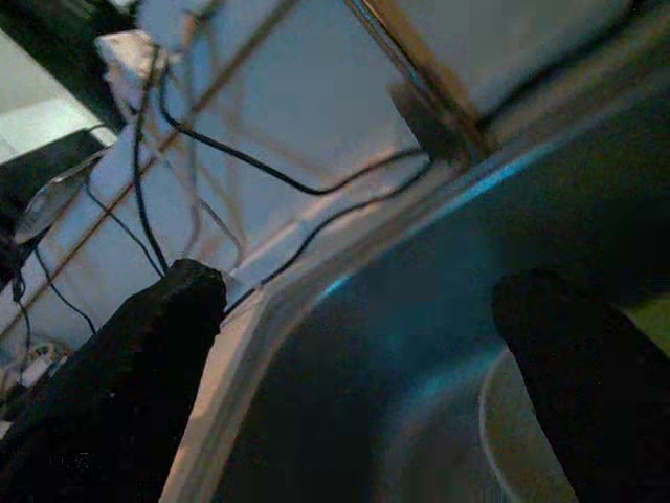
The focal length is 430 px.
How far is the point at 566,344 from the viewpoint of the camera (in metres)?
0.076

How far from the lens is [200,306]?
0.289 ft

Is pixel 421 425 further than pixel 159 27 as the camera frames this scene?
Yes

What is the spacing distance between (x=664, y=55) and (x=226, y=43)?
319 mm

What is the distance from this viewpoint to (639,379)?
64mm

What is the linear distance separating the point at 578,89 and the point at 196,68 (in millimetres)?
313

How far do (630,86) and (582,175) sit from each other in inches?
2.34

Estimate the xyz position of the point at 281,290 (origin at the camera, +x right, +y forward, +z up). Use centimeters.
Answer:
(-5.7, 45.4, -4.8)

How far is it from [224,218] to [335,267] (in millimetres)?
155

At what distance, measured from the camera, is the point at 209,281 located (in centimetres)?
9.5

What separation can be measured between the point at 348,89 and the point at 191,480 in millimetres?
342

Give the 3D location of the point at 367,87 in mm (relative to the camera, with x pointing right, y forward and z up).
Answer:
(30, 375, 142)

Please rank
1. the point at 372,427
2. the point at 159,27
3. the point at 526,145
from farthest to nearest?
1. the point at 372,427
2. the point at 159,27
3. the point at 526,145

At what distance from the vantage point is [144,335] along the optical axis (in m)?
0.068

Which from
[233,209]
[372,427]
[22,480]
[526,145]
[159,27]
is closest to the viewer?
[22,480]

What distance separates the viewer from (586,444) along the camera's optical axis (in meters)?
0.067

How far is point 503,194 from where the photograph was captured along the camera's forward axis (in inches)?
12.30

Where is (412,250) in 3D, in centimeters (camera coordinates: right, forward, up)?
(6.7, 35.6, -0.4)

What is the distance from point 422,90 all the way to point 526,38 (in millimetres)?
104

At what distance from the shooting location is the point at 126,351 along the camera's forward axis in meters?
0.065

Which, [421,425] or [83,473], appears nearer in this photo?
[83,473]

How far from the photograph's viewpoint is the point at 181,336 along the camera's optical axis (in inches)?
3.08

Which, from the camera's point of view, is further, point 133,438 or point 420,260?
point 420,260
